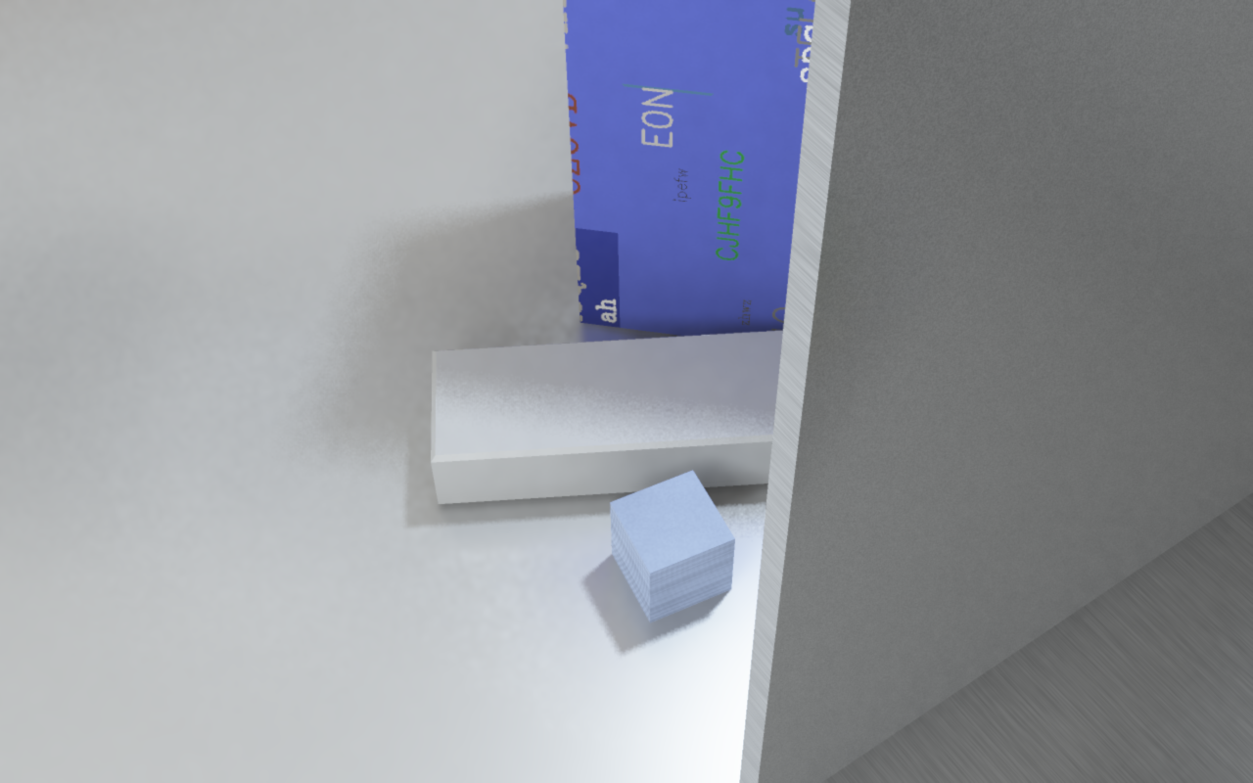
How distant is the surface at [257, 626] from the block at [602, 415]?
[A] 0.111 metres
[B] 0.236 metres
[A] 0.111 metres
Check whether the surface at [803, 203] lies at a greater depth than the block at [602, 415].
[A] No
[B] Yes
[A] No
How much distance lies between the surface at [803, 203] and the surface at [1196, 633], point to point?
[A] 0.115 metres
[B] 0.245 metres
[B] 0.245 metres
